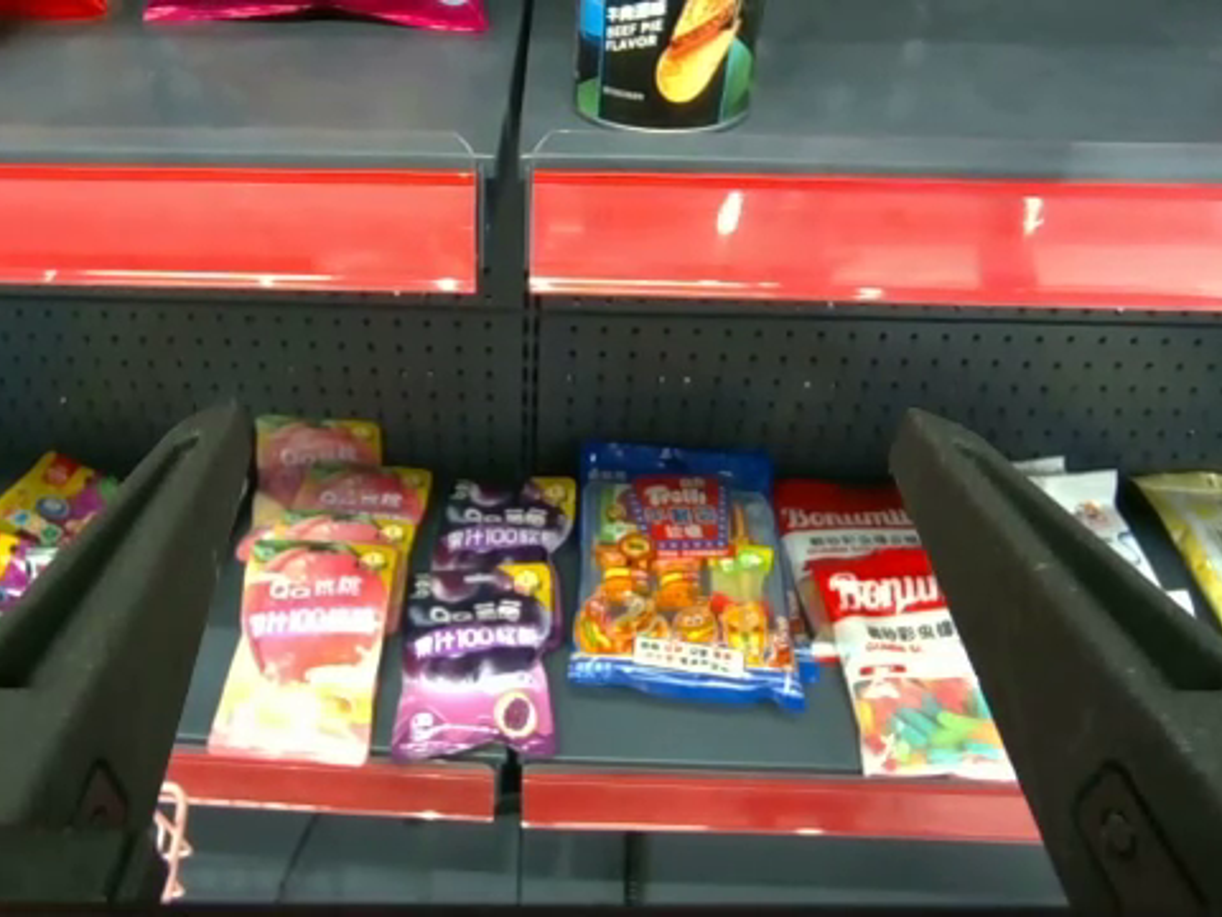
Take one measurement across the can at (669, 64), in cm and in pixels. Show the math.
Physical size ≈ 6.0 cm
Endpoints: (579, 64), (752, 64)
Size in pixels = 752 − 579 = 173 px
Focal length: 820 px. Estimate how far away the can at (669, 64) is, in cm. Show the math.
Distance = focal length × physical size / size in pixels = 820 × 6.0 / 173 = 28.4 cm
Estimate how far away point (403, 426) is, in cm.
72.3
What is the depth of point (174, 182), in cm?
27.2
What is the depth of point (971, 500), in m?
0.105
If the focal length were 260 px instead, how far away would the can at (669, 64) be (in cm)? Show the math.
Distance = focal length × physical size / size in pixels = 260 × 6.0 / 173 = 9.0 cm
